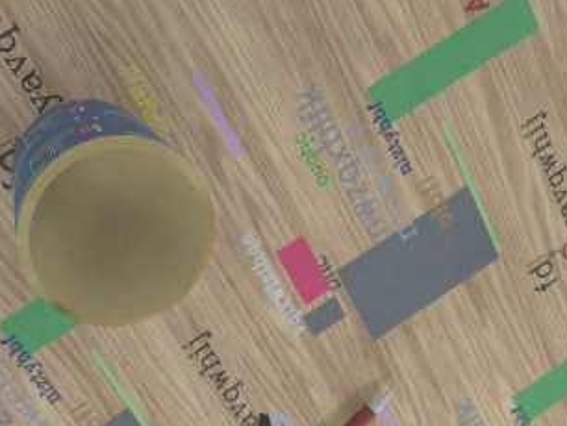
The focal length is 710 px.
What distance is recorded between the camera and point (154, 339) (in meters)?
0.390

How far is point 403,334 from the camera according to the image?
451mm

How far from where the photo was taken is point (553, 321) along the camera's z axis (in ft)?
1.614

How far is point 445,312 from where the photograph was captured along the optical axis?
45.9cm

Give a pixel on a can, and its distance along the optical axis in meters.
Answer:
[108,215], 0.248 meters

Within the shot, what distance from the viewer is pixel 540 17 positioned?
16.72 inches

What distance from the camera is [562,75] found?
0.441 meters

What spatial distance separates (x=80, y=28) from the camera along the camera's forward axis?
0.329 metres
